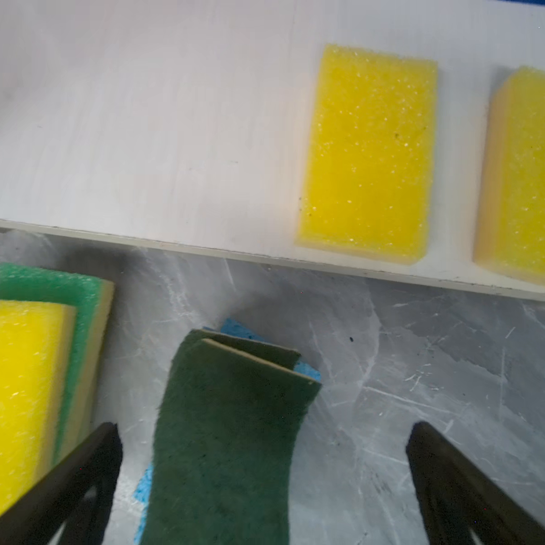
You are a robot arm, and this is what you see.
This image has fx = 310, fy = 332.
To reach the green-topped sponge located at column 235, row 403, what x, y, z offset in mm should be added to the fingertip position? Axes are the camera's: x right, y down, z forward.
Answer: (-15, 12, 52)
